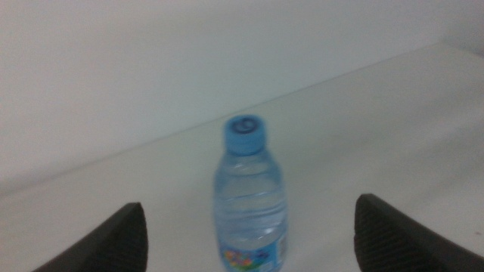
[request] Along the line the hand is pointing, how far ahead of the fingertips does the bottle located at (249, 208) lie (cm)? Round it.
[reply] It's 14 centimetres.
